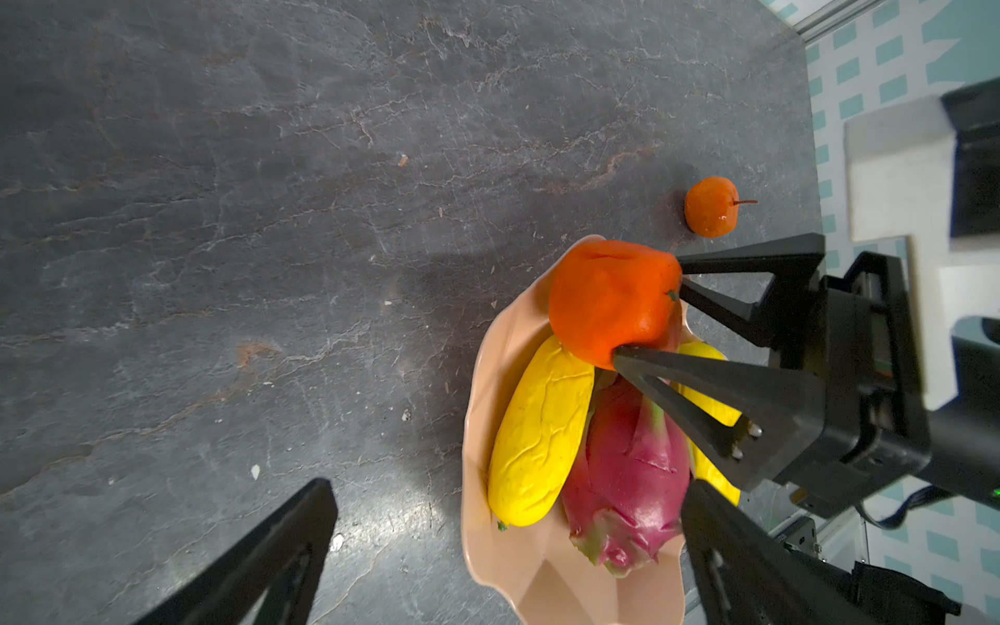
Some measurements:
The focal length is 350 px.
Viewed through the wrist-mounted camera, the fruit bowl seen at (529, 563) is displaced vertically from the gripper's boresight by 15 cm down.
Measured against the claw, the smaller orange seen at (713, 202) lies right.
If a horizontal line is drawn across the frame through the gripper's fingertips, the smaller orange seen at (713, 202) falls above it.
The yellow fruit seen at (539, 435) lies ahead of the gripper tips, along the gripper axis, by 9 cm.
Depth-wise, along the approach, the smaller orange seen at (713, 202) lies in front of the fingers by 31 cm.
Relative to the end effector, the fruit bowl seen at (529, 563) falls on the right.
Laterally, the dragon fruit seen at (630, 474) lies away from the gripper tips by 8 cm right.
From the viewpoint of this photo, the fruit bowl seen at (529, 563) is 22 cm away.
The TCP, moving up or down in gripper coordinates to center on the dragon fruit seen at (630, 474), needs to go 9 cm down.
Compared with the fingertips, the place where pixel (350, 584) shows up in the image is lower.
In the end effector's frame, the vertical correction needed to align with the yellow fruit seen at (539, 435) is 7 cm down.
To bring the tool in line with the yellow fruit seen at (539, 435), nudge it right.
